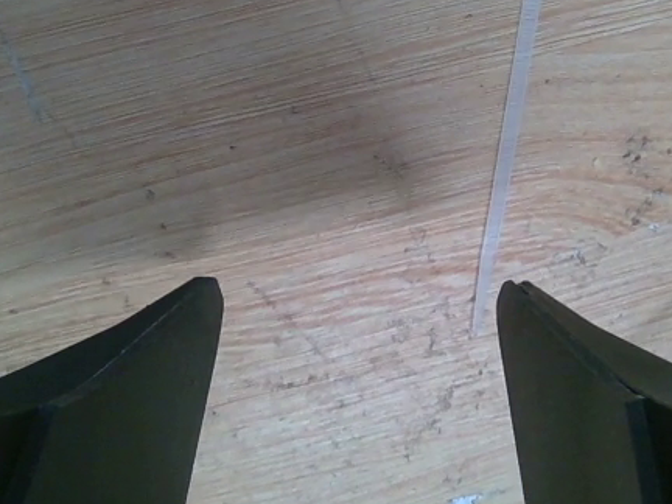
Compute the depth of the point at (273,120) in camera coordinates. Answer in cm. No need to be exact.
16 centimetres.

What depth does the camera see the point at (28,360) at, in cm? No need to be exact.
17 centimetres.

Depth reading at the point at (327,56), in cm? No need to be exact.
15 centimetres.

How far into the scene is the point at (237,145), counting from the camera, in cm? No need to be exact.
16 centimetres.

Camera-to-point at (374,129) range, in cm? No need to be exact.
16 centimetres.

How far off is the point at (131,11) from the point at (28,360), in cm? No need to be exact.
10 centimetres.

I want to know how far the point at (385,78) is from the camera. Answer in cm. No need to be exact.
16 centimetres.

